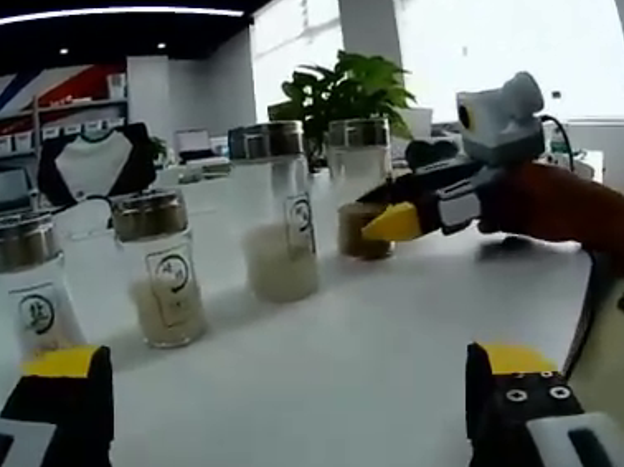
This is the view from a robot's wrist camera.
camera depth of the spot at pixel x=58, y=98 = 379.7 cm
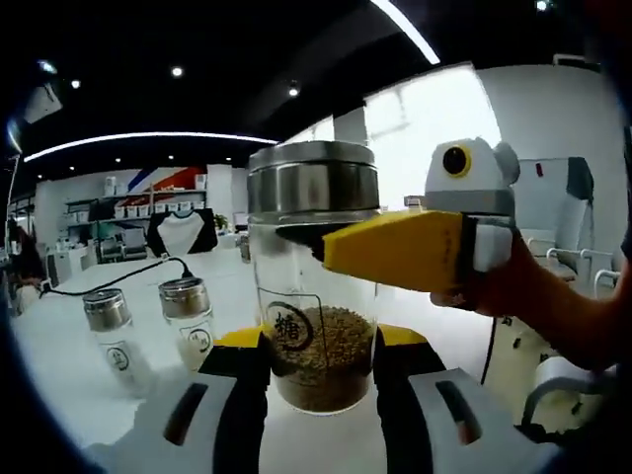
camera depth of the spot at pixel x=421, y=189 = 217.8 cm
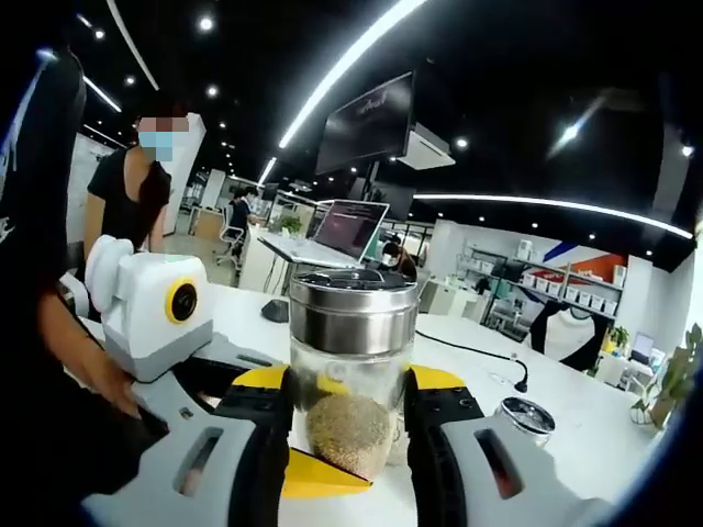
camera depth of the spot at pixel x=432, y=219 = 621.8 cm
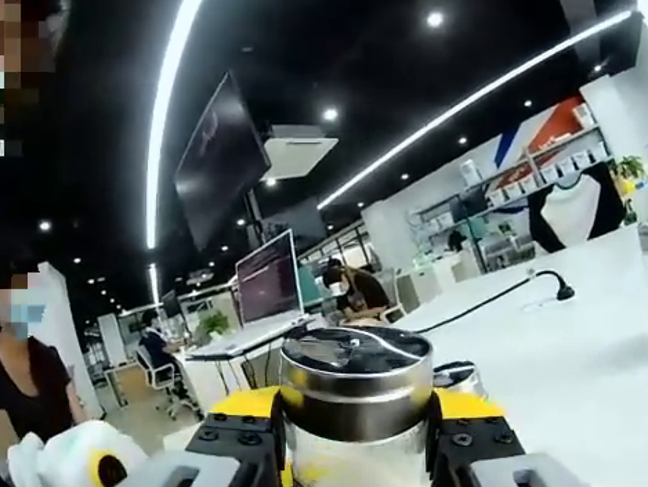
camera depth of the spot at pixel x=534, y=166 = 374.1 cm
